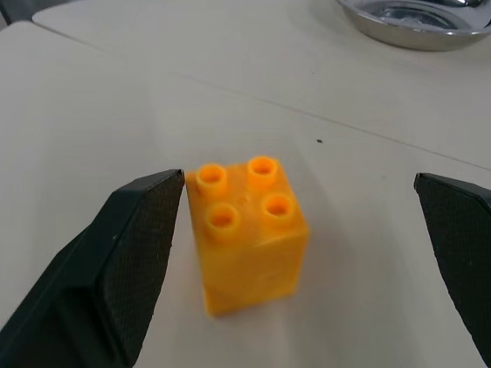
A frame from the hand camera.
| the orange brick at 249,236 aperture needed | 3.3 cm. |
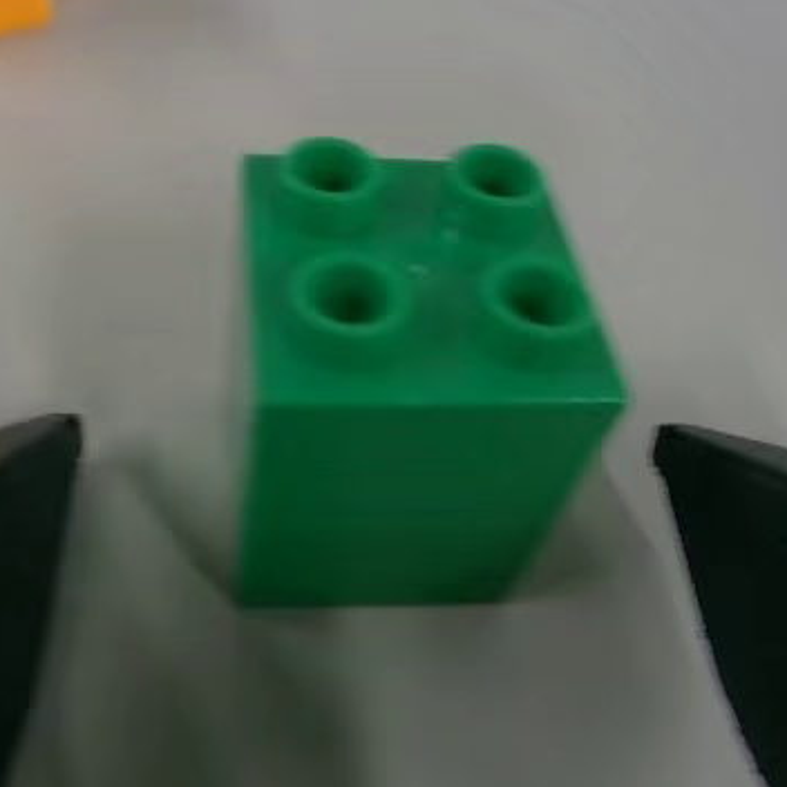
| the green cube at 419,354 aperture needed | 3.2 cm. |
